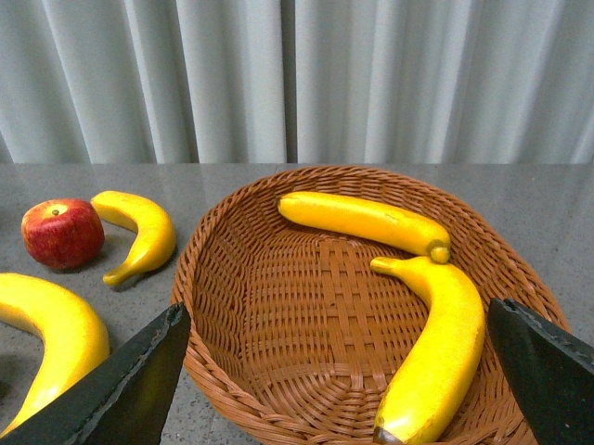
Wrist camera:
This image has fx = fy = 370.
Which is the more distant of the point at (412, 222) and the point at (336, 426)? Answer in a sentence.
Answer: I'd go with the point at (412, 222).
For the point at (543, 320) and the point at (489, 222), whose distance to the camera is larger? Answer in a sentence.
Answer: My answer is the point at (489, 222).
What's the camera depth reading for the point at (271, 406)? Tell me briefly.
Answer: Depth: 23.2 cm.
How far is the point at (522, 330) from where the picture was taken? Tell me briefly.
Answer: 8.6 cm, roughly.
distance from camera to the point at (99, 378)? Tell me briefly.
Answer: About 7.0 cm.
